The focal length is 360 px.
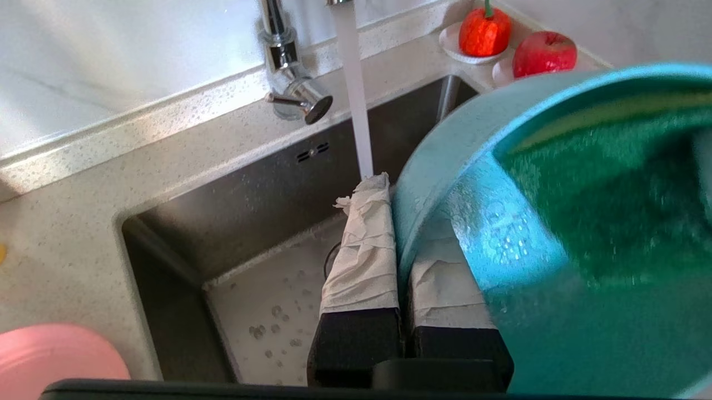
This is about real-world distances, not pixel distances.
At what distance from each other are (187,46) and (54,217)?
0.813ft

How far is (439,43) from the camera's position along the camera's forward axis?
0.58 m

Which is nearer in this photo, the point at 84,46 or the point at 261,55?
the point at 84,46

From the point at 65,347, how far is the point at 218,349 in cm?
21.7

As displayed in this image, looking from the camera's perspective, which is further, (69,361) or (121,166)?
(121,166)

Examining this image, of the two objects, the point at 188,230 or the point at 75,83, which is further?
the point at 188,230

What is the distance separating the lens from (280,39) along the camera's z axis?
0.41 m

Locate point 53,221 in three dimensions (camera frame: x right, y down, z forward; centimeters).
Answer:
(-34.3, 2.0, 40.3)

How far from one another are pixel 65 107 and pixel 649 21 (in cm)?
65.9

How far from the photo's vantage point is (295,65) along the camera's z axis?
42.6 cm

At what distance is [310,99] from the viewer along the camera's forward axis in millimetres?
407

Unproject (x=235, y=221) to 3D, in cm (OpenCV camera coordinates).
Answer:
(-17.6, 2.5, 52.4)

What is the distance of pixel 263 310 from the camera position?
56.6cm

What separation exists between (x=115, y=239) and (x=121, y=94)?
168mm

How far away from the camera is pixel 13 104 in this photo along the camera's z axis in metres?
0.36

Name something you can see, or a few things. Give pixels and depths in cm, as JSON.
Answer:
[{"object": "tap", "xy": [289, 84], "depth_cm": 41.4}]

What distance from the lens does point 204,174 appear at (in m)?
0.45

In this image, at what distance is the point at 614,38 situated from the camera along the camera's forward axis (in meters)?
0.44
